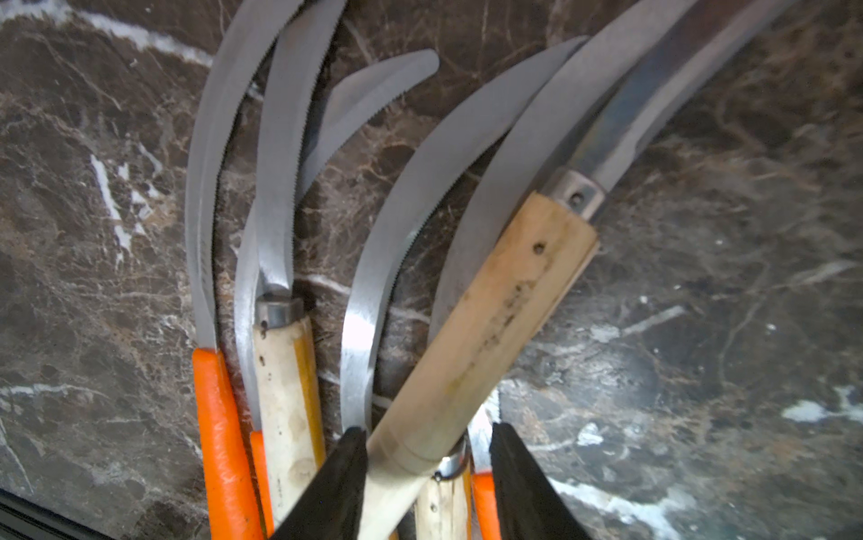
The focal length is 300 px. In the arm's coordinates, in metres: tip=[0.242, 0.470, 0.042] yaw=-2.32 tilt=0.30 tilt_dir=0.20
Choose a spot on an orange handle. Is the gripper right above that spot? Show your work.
Orange handle: at (232, 503)
Going straight down, the gripper lands at: (432, 441)
Offset right in the picture ~ -0.106 m
Offset up in the picture ~ -0.074 m
Picture right, in the arm's axes = (cos(yaw), sin(yaw)) = (cos(-2.32), sin(-2.32)) = (-0.681, -0.732)
Picture up, in the arm's axes = (-sin(yaw), cos(yaw)) = (0.732, -0.681)
Move = offset right * picture right + offset up * picture up = -0.106 * (-0.681, -0.732) + (-0.074) * (0.732, -0.681) = (0.018, 0.128) m
Goal = tip + move = (0.242, 0.470) + (0.018, 0.128) = (0.260, 0.598) m
Length of the move = sqrt(0.018**2 + 0.128**2) = 0.129 m
Lined up (within 0.02 m)? 0.129 >= 0.02, so no
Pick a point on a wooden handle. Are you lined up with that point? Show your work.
Wooden handle: at (544, 252)
Going straight down, the gripper lands at: (432, 441)
Offset right in the picture ~ 0.028 m
Offset up in the picture ~ 0.057 m
Picture right, in the arm's axes = (cos(yaw), sin(yaw)) = (cos(-2.32), sin(-2.32)) = (-0.681, -0.732)
Picture up, in the arm's axes = (-sin(yaw), cos(yaw)) = (0.732, -0.681)
Move = offset right * picture right + offset up * picture up = 0.028 * (-0.681, -0.732) + 0.057 * (0.732, -0.681) = (0.023, -0.059) m
Goal = tip + move = (0.242, 0.470) + (0.023, -0.059) = (0.265, 0.411) m
Length of the move = sqrt(0.023**2 + (-0.059)**2) = 0.063 m
Lined up (within 0.02 m)? 0.063 >= 0.02, so no
